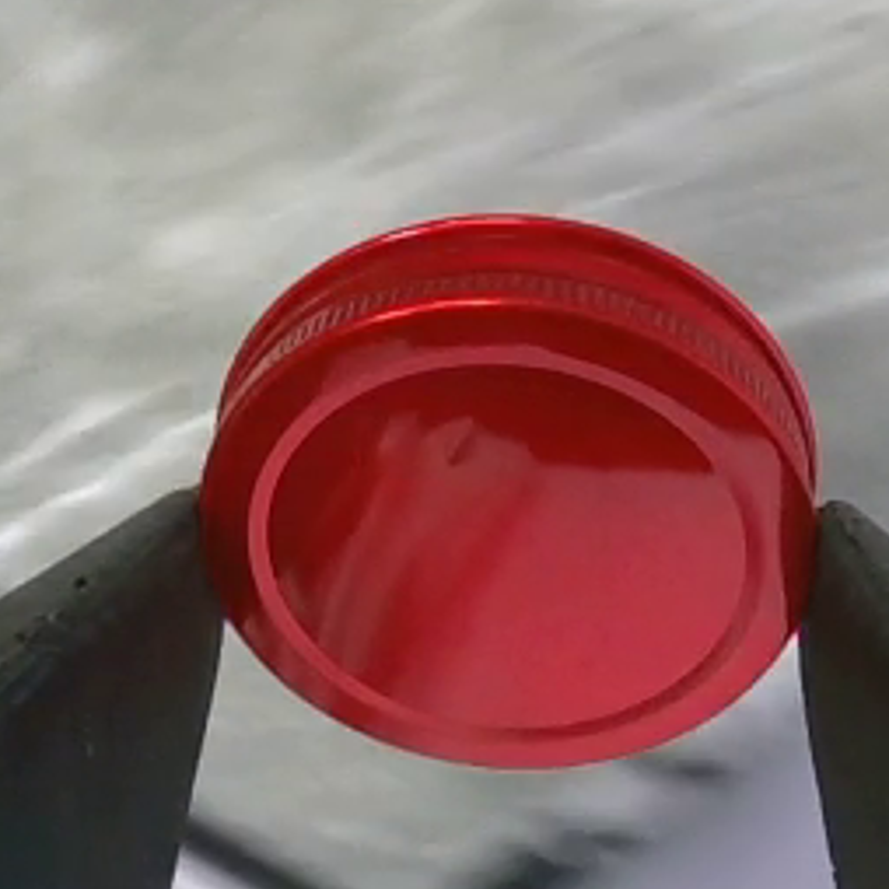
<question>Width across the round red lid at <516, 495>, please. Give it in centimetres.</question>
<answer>6.0 cm wide.</answer>
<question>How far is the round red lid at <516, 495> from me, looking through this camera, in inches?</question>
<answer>Maybe 5.3 in.</answer>
